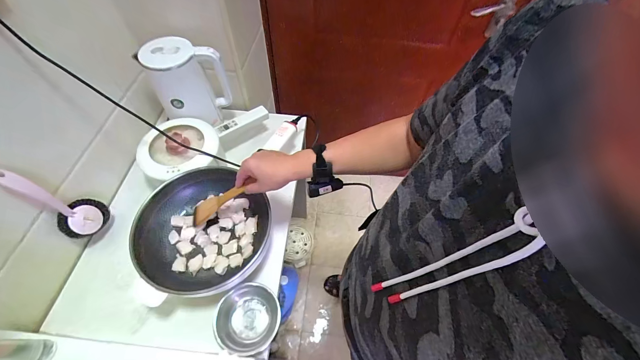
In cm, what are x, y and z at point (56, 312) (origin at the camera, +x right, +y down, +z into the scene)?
(-54.3, 27.2, 56.0)

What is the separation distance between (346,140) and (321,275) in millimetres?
965

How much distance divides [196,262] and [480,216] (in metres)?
0.554

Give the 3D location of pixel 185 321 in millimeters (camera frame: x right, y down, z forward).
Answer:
(-283, 295, 570)

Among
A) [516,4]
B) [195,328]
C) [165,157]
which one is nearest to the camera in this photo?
[195,328]

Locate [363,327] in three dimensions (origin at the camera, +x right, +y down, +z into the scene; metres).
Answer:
(0.055, 0.186, 0.344)

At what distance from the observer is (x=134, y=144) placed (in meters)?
0.686

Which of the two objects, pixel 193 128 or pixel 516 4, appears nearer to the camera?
pixel 193 128

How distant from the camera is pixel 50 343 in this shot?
41.7 cm

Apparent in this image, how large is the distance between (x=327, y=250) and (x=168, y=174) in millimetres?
881

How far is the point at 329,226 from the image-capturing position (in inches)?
54.64

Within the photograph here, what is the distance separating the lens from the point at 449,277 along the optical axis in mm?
245

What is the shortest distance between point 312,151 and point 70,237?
0.552m

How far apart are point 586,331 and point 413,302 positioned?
0.140m

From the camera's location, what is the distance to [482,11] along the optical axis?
2.656ft

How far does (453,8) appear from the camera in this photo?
2.717 feet

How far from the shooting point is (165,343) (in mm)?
547

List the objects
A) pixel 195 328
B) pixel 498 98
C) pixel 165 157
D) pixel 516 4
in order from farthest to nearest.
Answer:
pixel 516 4, pixel 165 157, pixel 195 328, pixel 498 98

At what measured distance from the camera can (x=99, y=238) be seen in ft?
2.122

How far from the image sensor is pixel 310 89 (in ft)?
2.495

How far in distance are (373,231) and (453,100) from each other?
19.2 cm

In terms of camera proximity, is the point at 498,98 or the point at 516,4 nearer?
the point at 498,98
